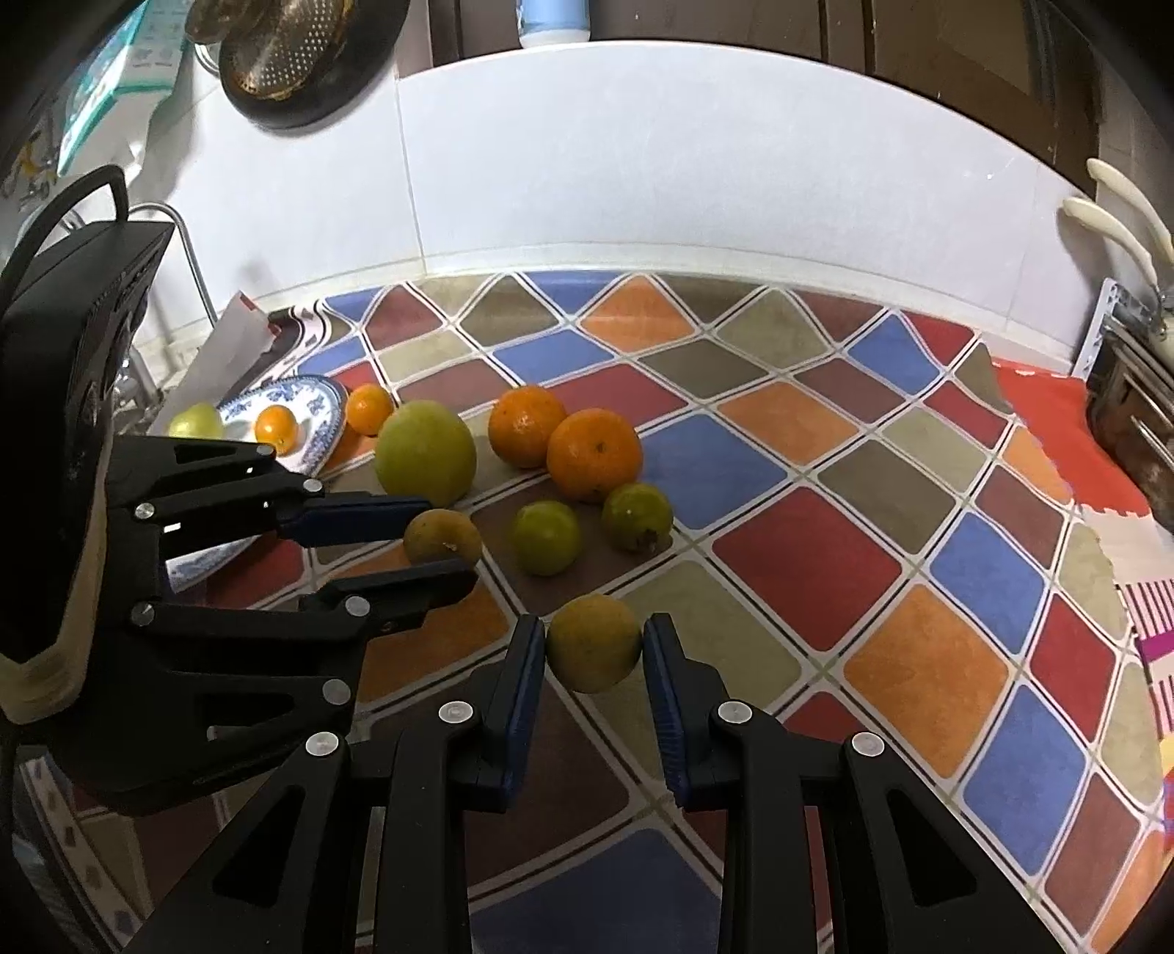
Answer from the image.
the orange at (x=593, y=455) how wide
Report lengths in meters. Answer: 0.042 m
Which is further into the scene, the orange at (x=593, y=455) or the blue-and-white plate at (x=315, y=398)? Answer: the blue-and-white plate
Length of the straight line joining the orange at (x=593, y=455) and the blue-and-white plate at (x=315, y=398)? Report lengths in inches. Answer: 9.2 in
